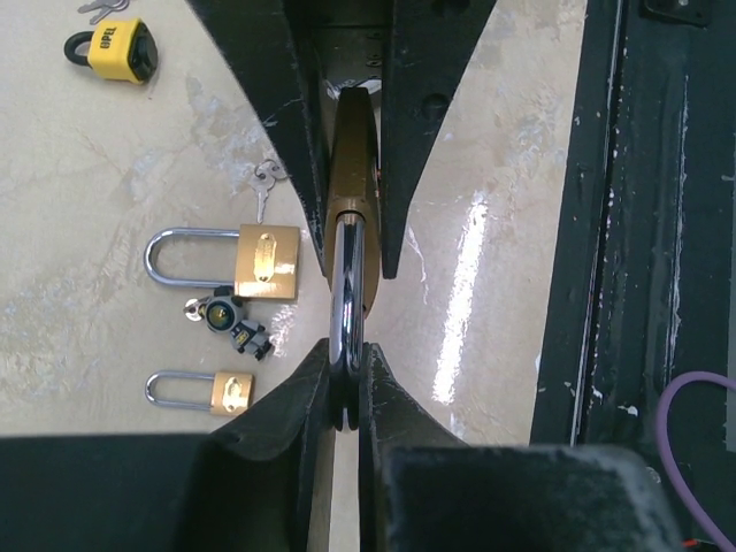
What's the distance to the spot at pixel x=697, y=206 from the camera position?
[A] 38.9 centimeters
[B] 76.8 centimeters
A
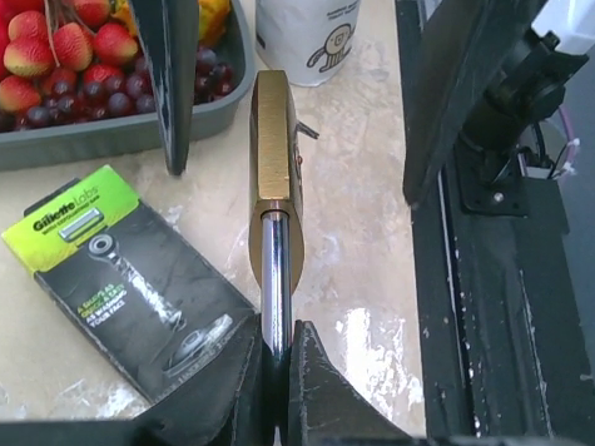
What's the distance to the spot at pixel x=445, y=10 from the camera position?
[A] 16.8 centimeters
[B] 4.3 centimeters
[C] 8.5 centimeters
A
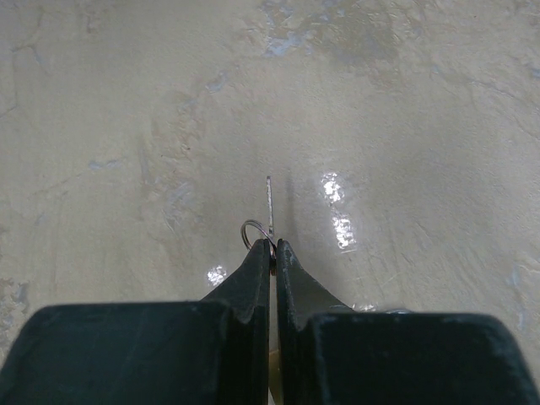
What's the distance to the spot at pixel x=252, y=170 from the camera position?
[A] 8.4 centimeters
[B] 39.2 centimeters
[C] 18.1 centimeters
C
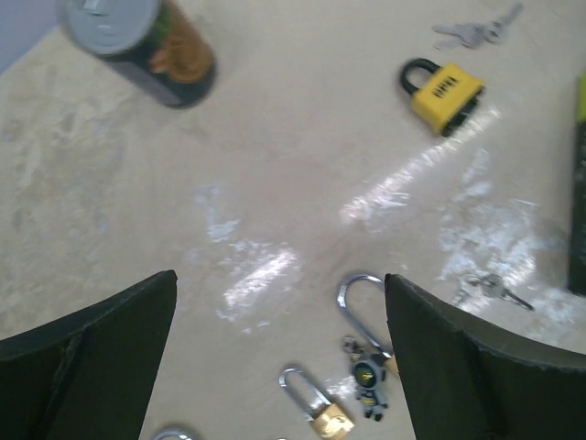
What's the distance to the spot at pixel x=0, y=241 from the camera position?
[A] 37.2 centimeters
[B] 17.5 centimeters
A
